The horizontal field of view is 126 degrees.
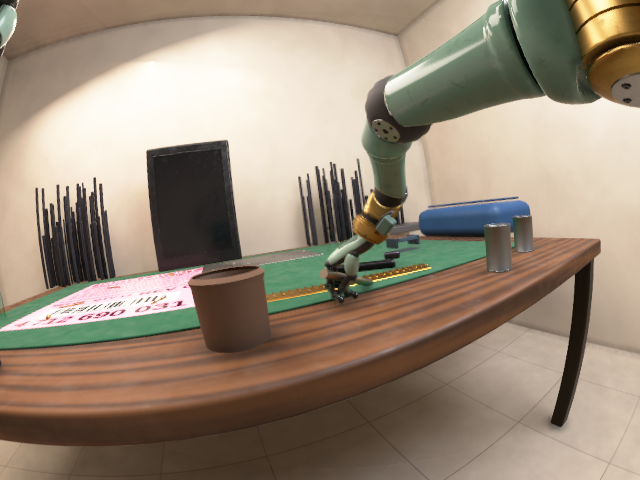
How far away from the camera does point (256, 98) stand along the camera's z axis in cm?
180.5

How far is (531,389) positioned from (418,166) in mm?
1872

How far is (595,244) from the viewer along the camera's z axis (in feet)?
1.953

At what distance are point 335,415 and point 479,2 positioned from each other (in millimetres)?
2691

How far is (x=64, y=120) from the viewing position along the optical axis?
4.298ft

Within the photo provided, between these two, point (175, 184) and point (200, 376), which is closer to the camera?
point (200, 376)

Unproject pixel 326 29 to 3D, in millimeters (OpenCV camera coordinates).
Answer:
(54, -1749, 1978)

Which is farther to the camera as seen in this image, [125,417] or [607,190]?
[607,190]

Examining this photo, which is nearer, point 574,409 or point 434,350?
point 434,350

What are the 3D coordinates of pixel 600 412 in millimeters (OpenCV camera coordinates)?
(1127, 693, 621)

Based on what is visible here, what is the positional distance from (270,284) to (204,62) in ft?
5.802

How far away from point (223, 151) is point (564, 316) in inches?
87.15

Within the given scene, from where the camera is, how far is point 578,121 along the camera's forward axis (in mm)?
1039

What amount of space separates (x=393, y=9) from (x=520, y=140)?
148.0 centimetres

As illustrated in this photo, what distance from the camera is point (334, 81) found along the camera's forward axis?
79.15 inches

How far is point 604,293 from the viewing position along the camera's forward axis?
3.365 ft

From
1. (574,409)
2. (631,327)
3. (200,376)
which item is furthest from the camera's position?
(631,327)

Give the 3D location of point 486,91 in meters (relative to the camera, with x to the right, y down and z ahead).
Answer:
(0.109, -0.097, 0.151)

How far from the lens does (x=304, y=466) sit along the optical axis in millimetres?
843

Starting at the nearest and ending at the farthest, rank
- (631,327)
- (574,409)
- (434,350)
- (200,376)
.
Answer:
(200,376) → (434,350) → (574,409) → (631,327)

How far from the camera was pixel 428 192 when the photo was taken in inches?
92.06

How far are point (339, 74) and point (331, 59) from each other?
148 mm

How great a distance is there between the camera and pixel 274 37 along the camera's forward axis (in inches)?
71.96
